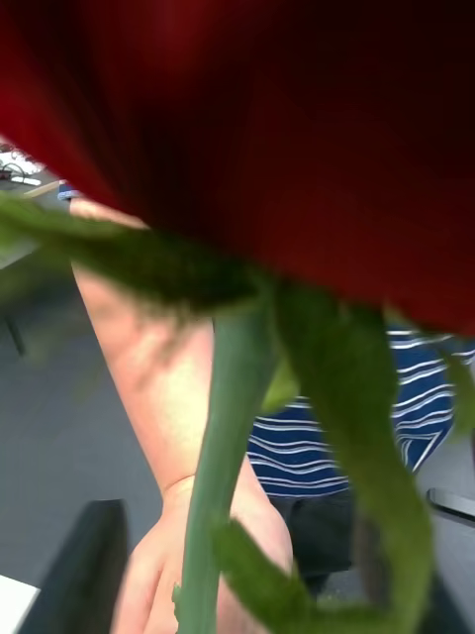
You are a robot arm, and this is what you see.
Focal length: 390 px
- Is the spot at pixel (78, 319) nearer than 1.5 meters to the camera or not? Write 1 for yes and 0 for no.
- 0
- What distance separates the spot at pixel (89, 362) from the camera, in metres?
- 1.87 meters
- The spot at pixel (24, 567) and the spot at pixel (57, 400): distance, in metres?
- 0.67 meters
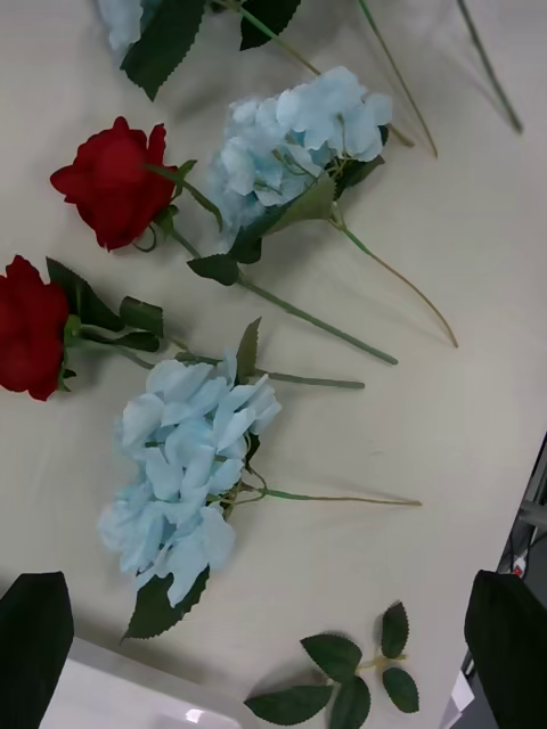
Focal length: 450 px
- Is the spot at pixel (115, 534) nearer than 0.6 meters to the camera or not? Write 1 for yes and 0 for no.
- 1
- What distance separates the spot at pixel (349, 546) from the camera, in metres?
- 0.39 meters
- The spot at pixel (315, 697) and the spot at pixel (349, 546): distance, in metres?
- 0.12 meters
